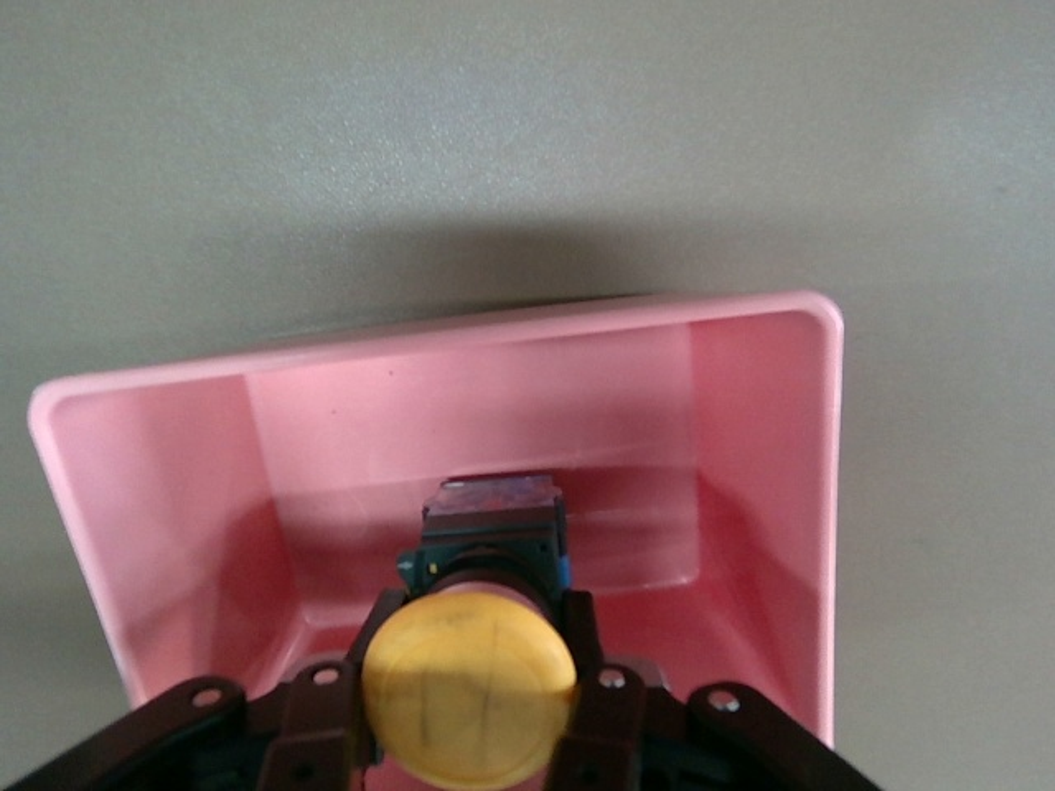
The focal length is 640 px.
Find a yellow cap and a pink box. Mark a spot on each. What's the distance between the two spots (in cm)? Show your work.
Yellow cap: at (467, 671), depth ~ 10.8 cm
Pink box: at (239, 493), depth ~ 16.8 cm
Offset across the image ~ 7.0 cm
Depth offset = 16.8 - 10.8 = 6.0 cm
Distance = sqrt(offset across the image**2 + depth offset**2) = sqrt(7.0**2 + 6.0**2) = 9.2 cm
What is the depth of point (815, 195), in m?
0.175
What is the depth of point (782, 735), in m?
0.100
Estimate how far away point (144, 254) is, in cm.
17.0
